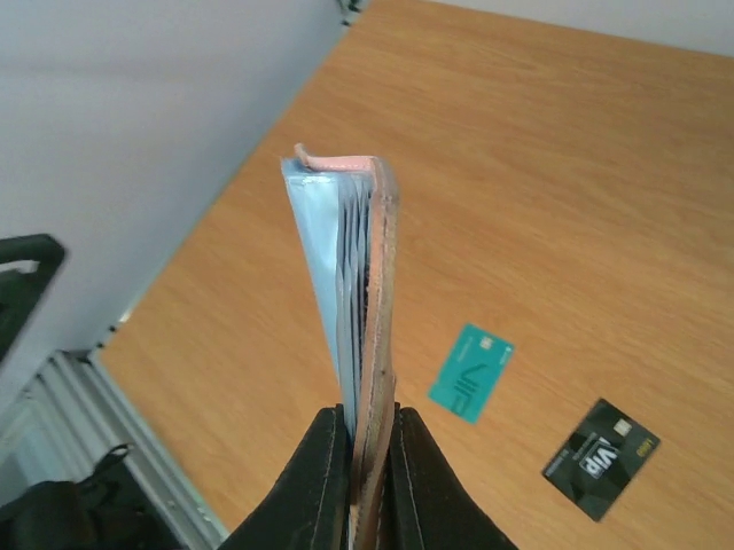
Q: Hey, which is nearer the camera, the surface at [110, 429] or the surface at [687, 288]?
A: surface at [687, 288]
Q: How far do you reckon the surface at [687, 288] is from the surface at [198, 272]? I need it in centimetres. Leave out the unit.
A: 56.7
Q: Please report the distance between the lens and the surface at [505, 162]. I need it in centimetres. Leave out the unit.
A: 51.2
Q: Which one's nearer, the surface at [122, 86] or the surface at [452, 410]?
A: surface at [452, 410]
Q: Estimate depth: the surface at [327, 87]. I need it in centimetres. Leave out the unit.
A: 67.0
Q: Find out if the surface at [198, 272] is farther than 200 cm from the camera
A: No.
